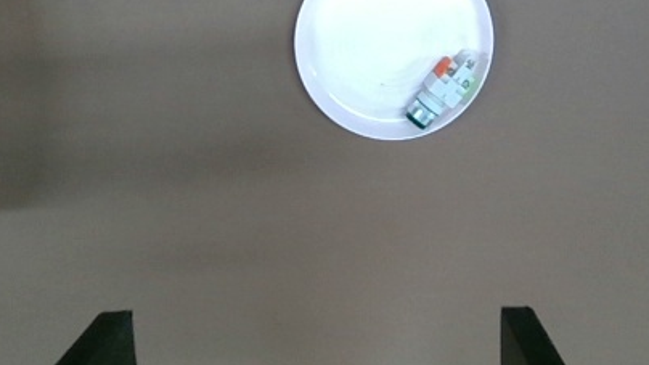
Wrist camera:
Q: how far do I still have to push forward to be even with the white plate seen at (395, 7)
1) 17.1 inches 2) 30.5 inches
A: 1
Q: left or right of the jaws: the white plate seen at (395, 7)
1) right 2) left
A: 1
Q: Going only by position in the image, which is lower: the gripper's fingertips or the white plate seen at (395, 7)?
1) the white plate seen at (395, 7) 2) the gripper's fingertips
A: 2
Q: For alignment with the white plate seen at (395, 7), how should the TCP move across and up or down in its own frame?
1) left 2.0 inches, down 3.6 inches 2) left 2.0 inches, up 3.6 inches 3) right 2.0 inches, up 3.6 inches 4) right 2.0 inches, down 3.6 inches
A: 3
